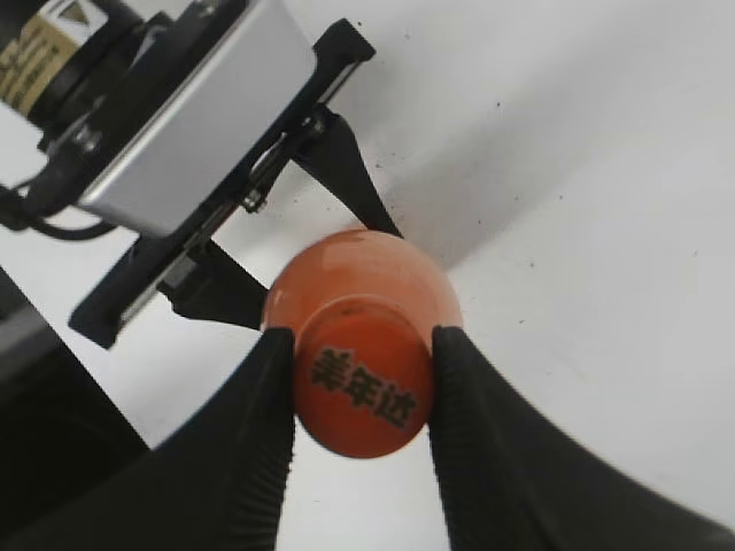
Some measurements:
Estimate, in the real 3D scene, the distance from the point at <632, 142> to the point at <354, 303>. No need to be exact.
~291 millimetres.

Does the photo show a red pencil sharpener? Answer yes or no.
No.

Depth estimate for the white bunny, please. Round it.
No white bunny in this image.

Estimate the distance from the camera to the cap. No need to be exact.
~112 millimetres.

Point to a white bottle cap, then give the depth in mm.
Not in this picture.

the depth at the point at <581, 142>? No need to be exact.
~349 millimetres.

